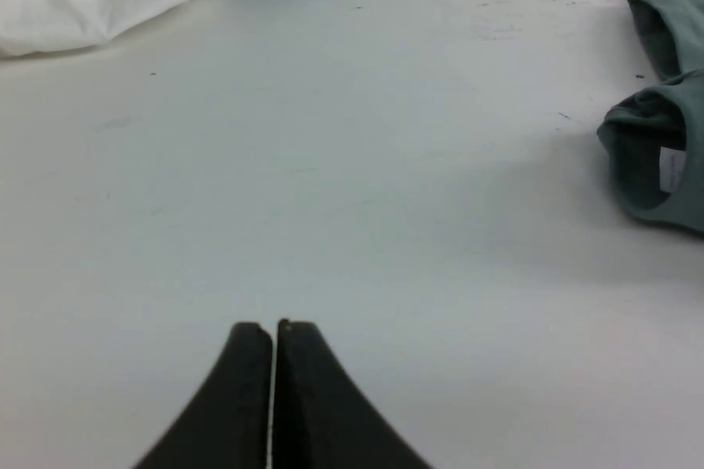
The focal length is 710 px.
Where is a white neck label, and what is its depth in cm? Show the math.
Location: (672, 169)
Edge pixels: (665, 191), (674, 149)
Span in pixels = sqrt((674 - 665)**2 + (191 - 149)**2) = 43 px
Actual span ~ 1.7 cm
Distance = focal length * actual span / span in pixels = 710 * 1.7 / 43 = 28.1 cm
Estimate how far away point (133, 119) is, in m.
0.36
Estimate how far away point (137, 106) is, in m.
0.37
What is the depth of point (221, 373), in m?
0.10
